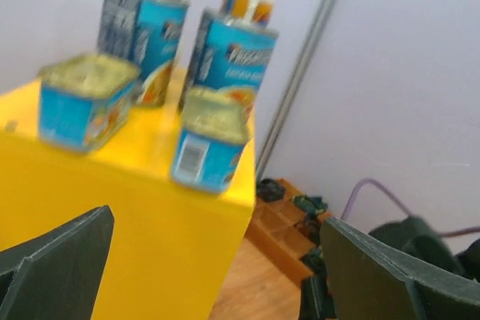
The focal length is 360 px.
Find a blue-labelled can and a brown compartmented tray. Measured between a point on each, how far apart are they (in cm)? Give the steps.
Blue-labelled can: at (142, 18), depth: about 33.6 cm
Brown compartmented tray: at (271, 231), depth: about 81.2 cm
Gap across the image: about 33.4 cm
Depth gap = 81.2 - 33.6 = 47.6 cm
Total distance = sqrt(gap across the image^2 + depth gap^2) = sqrt(33.4^2 + 47.6^2) = 58.1 cm
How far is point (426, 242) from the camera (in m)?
0.322
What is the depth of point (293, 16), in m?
0.883
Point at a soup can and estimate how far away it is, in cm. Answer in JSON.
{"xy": [85, 100], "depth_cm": 25.0}
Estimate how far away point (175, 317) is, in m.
0.348
